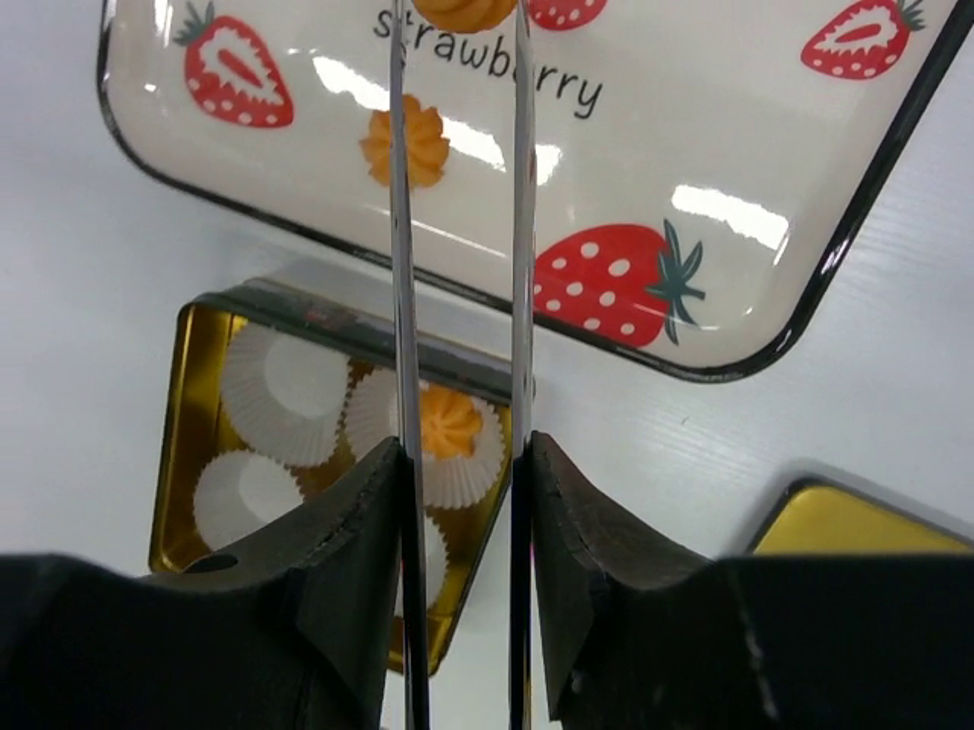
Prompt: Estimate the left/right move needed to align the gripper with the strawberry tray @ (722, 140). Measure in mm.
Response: Right: 109 mm

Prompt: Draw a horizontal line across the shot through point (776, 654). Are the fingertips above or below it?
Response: Above

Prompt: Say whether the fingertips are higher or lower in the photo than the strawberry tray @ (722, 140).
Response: Lower

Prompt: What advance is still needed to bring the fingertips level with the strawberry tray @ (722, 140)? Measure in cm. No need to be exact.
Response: 17 cm

